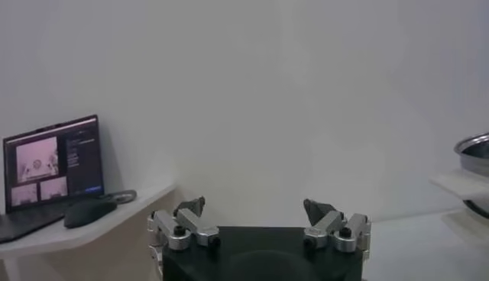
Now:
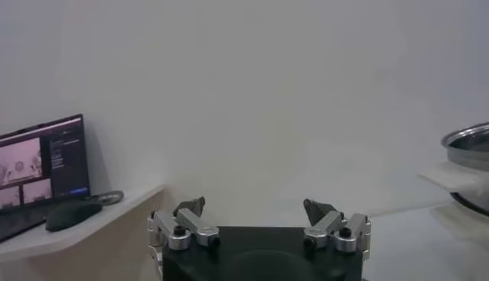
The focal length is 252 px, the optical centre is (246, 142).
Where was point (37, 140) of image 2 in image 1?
[54, 139]
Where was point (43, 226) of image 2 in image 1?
[61, 223]
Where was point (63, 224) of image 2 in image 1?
[80, 222]
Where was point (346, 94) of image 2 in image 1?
[357, 98]
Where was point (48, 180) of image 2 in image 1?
[64, 178]
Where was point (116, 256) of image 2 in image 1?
[127, 253]
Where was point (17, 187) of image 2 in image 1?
[34, 184]
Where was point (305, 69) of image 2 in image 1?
[316, 73]
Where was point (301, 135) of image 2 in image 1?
[311, 138]
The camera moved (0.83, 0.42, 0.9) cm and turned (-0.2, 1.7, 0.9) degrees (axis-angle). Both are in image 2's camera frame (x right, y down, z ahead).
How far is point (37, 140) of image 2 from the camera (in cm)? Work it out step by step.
In image 1: (54, 139)
Lens distortion: small
Corrected for the turn = (54, 139) rotated by (0.2, -1.7, -0.9) degrees = (42, 141)
Shift in x = 42 − 37 = 5 px, too small to triangulate
Depth by eye ≈ 78.2 cm
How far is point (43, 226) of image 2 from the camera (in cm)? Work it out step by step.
In image 1: (61, 223)
Lens distortion: small
Corrected for the turn = (61, 223) rotated by (0.2, -1.7, -0.9) degrees = (51, 227)
Shift in x = 51 − 43 = 8 px, too small to triangulate
Depth by eye ≈ 53.0 cm
